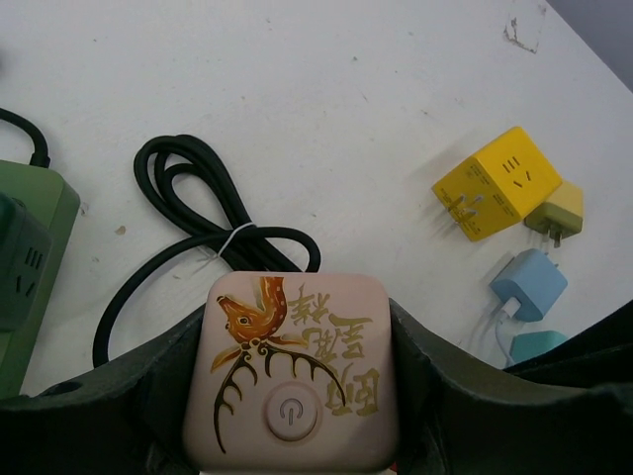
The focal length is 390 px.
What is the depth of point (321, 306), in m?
0.107
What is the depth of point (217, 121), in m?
0.293
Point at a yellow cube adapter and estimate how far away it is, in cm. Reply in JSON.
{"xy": [499, 183], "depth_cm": 27.3}
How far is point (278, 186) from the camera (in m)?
0.291
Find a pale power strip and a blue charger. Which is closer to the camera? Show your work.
Pale power strip: pixel (297, 332), depth ≈ 10.2 cm
Blue charger: pixel (529, 284), depth ≈ 29.5 cm
Compare the depths: 10.2 < 29.5
Closer to the camera: pale power strip
